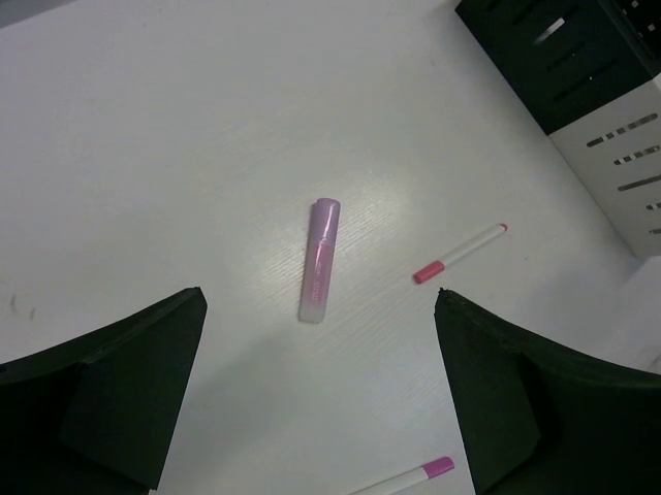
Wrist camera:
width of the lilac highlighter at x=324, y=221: 2.4cm.
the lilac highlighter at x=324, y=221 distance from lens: 38.7cm.
